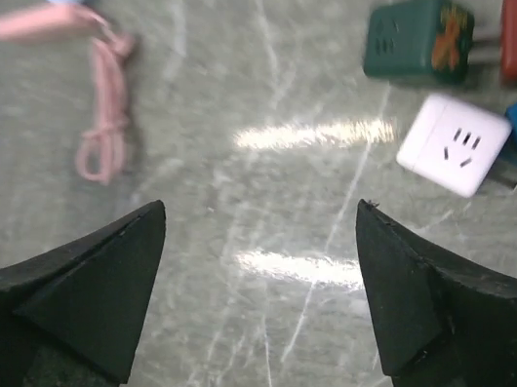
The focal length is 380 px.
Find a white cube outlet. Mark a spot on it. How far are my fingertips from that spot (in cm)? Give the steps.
Where the fingertips would meet: at (258, 212), depth ≈ 14.9 cm
White cube outlet: at (456, 137), depth ≈ 25.7 cm
Ahead = object depth − fingertip depth = 25.7 − 14.9 = 10.8 cm
Right of the fingertips ≈ 12.9 cm
Down from the fingertips ≈ -3.6 cm
Straight-line distance = √(ahead² + right² + down²) = √(10.8² + 12.9² + (-3.6)²) = 17.2 cm
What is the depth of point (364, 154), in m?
0.345
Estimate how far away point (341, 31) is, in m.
0.355
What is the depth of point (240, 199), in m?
0.412
